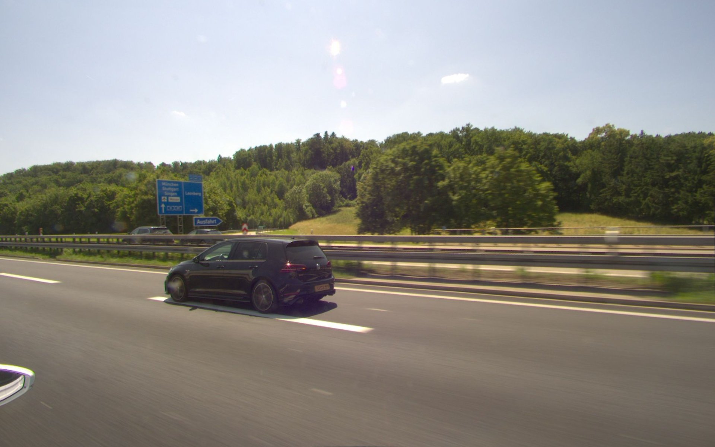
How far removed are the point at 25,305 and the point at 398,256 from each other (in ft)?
30.4

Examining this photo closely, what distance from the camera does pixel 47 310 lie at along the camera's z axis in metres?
7.37

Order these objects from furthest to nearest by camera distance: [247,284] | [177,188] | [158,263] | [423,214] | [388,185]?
1. [177,188]
2. [388,185]
3. [423,214]
4. [158,263]
5. [247,284]

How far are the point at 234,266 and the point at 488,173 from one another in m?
26.3

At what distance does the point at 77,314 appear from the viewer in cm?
693

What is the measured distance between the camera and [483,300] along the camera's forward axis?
331 inches

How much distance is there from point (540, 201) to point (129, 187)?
66.1m

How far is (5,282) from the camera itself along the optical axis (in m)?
11.7

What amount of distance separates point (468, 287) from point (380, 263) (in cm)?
424

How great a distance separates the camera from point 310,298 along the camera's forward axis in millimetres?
6506

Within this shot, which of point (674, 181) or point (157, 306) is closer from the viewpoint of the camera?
point (157, 306)

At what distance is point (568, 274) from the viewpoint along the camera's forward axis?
10652 mm

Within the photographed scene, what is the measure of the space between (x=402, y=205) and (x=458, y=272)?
2518cm

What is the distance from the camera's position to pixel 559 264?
9.16 m

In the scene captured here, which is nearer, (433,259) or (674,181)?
(433,259)

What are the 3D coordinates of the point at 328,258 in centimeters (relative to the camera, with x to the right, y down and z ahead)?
(-53, 49, 661)

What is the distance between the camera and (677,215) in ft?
254

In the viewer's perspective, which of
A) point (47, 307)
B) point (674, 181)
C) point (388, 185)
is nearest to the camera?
point (47, 307)

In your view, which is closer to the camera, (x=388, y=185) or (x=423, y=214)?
(x=423, y=214)

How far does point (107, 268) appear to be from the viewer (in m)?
16.8

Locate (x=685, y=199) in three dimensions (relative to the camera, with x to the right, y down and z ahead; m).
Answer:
(67.09, -6.05, 74.81)

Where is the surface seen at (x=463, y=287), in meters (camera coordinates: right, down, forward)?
(2.86, 1.50, 9.91)

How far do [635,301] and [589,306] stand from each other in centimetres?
114
